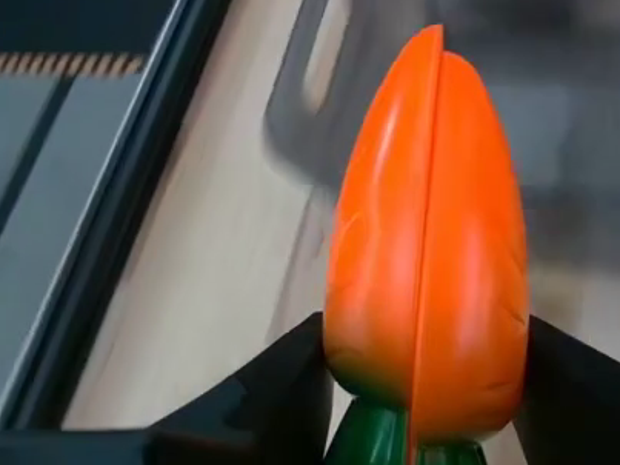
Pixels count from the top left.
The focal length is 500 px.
the spot at [73, 370] camera depth ... 0.263 metres
the spot at [20, 76] camera depth ... 1.925 metres
the spot at [610, 430] camera depth ... 0.060 metres
the spot at [228, 285] camera depth ... 0.252 metres
the spot at [170, 205] camera depth ... 0.285 metres
